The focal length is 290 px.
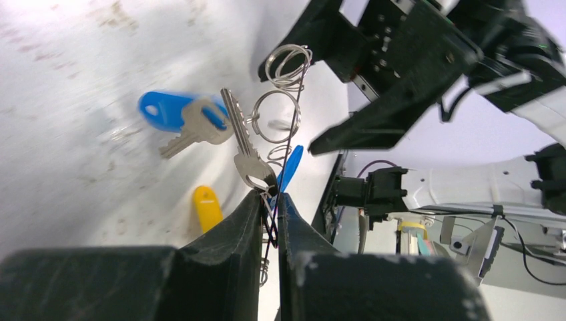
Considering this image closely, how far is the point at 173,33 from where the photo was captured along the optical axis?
17.9cm

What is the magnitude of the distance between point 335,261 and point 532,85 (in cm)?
34.5

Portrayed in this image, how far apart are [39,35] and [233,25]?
152 mm

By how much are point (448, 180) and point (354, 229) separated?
550 millimetres

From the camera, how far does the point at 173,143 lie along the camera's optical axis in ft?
0.561

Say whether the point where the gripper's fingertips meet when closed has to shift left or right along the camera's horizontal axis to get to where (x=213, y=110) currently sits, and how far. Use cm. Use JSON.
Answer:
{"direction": "left", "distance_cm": 3.1}

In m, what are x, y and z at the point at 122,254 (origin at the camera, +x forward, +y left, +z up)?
(0.033, 0.018, -0.010)

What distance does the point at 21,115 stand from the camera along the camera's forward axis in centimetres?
10.9

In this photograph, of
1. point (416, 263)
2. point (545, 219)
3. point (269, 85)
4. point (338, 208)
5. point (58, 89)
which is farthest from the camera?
point (545, 219)

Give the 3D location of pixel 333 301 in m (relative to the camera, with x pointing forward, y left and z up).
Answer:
(0.030, -0.005, -0.014)

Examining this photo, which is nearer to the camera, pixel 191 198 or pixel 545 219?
pixel 191 198

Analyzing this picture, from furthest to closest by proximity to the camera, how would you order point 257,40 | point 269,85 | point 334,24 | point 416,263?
point 269,85 → point 257,40 → point 334,24 → point 416,263

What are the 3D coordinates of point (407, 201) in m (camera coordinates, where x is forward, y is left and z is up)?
(0.526, -0.231, -0.068)

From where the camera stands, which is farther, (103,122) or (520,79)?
(520,79)

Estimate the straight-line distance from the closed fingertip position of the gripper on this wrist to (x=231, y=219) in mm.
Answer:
49

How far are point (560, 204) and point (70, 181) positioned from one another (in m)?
0.552

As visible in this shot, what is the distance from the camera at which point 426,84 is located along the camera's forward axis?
0.197 metres

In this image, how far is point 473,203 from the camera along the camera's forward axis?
486mm

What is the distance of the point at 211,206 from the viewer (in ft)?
0.709

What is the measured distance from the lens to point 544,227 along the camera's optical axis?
2.456 feet

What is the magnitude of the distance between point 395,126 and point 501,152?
2.251 feet

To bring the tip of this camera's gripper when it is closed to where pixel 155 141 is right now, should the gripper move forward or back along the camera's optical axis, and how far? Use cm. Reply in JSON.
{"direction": "forward", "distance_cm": 2.1}

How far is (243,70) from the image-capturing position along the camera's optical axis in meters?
0.258

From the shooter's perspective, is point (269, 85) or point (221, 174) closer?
point (221, 174)

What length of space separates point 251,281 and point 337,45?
248 millimetres

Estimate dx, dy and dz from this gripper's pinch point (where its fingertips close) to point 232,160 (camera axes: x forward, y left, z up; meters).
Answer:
(0.101, 0.037, 0.020)

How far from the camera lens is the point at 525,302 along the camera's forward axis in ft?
7.906
